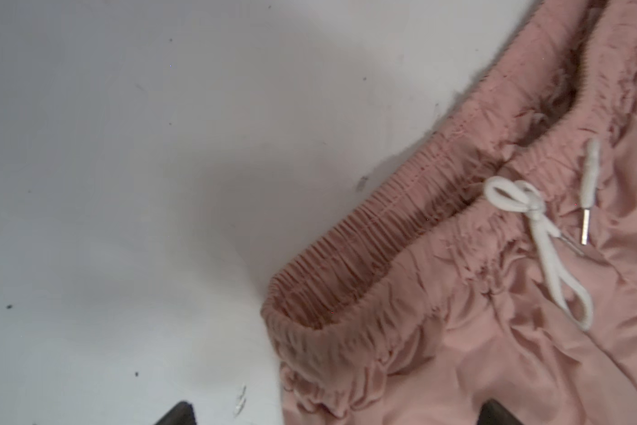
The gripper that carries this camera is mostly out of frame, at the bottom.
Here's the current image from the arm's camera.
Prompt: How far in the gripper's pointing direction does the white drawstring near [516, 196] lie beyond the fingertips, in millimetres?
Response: 70 millimetres.

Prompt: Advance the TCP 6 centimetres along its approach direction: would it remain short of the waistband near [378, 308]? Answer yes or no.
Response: No.

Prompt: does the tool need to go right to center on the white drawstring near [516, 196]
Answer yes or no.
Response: Yes.

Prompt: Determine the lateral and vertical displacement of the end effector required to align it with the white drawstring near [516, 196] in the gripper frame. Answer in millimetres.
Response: Right: 84 millimetres / up: 42 millimetres.

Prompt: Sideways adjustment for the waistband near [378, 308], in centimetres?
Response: Right: 1.8 centimetres.

